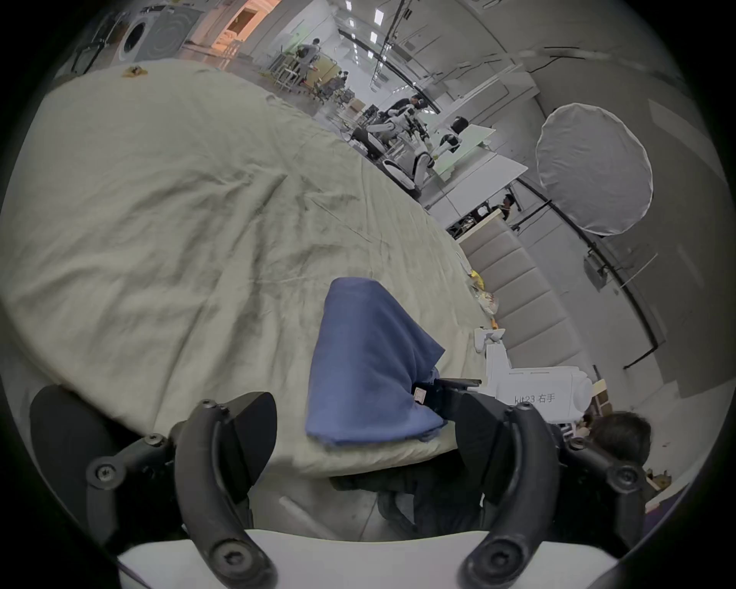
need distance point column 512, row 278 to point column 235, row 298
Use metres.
roughly 1.184 m
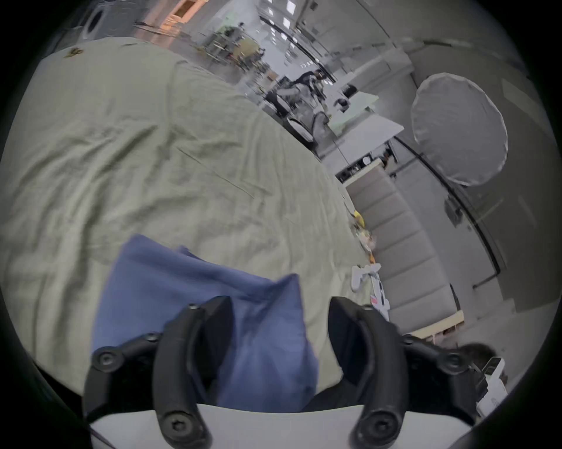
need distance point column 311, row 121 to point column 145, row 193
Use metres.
roughly 3.305 m
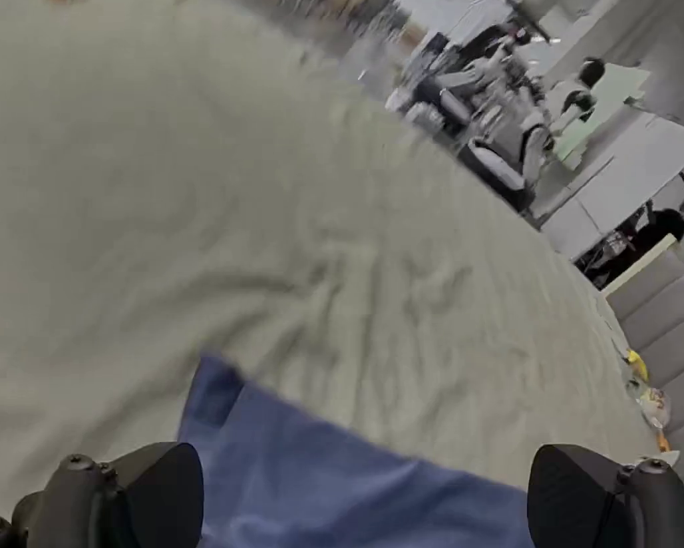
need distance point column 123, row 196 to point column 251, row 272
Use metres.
roughly 0.117 m
